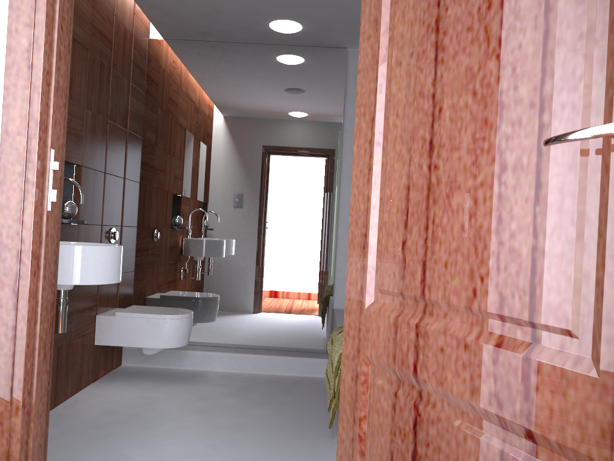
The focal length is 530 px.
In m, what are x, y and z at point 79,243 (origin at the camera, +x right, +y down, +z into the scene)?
(-1.11, 0.06, 2.60)

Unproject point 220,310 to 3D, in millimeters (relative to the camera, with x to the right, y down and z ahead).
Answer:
(-621, 574, 3811)

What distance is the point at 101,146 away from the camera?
3145mm

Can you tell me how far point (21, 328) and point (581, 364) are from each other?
3.51 ft

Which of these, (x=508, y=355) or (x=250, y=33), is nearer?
(x=508, y=355)

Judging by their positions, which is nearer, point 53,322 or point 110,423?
point 53,322

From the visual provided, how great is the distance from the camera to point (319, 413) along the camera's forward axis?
2.89m

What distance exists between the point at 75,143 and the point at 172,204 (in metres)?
1.08

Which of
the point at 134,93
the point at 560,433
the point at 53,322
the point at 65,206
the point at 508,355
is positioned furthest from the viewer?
the point at 134,93

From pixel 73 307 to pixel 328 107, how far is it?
7.01ft

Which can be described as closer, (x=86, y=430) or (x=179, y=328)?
(x=86, y=430)

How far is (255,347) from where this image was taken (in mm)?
3806

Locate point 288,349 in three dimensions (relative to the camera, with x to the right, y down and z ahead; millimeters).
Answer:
(-135, 851, 3802)

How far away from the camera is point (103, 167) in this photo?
3.19 m

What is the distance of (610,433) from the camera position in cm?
57

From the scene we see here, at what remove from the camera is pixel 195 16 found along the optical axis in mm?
3412

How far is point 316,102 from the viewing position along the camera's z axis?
12.5ft

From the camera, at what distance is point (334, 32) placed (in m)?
3.55

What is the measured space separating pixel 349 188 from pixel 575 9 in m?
3.19

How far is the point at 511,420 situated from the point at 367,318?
0.38 metres

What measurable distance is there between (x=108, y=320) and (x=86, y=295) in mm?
228

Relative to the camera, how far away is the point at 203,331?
12.5 ft

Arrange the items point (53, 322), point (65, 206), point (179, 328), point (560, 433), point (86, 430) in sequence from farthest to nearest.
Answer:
point (179, 328), point (65, 206), point (86, 430), point (53, 322), point (560, 433)
